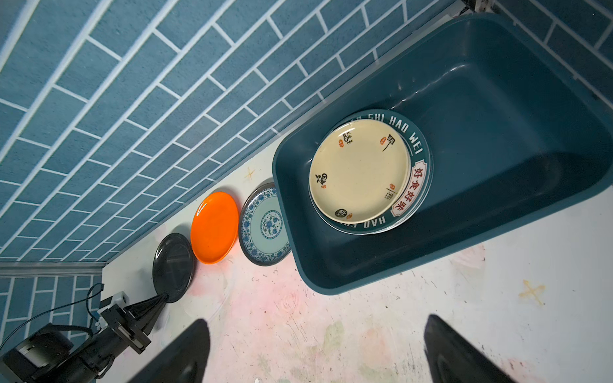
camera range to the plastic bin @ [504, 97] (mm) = 295
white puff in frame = no
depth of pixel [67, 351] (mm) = 387
